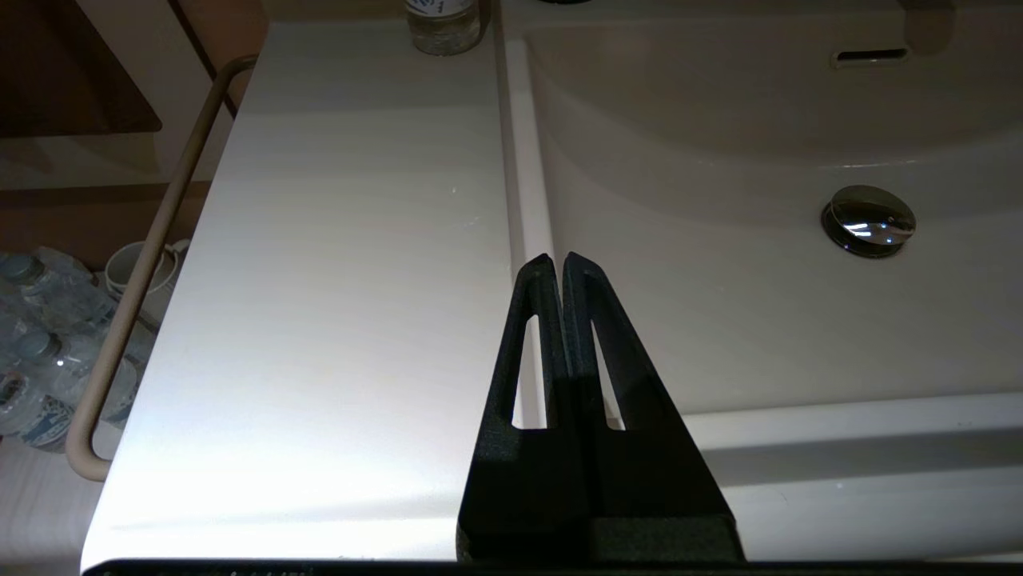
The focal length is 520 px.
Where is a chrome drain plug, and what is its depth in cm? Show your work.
Location: (868, 221)
Edges: (833, 195), (902, 246)
Size in the image = √((902 − 833)² + (246 − 195)²) = 86 px
True size ≈ 6.8 cm
Distance = focal length × true size ÷ size in the image = 520 × 6.8 ÷ 86 = 41.1 cm
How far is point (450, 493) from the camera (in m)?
0.250
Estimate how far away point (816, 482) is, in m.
0.252
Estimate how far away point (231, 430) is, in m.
0.269
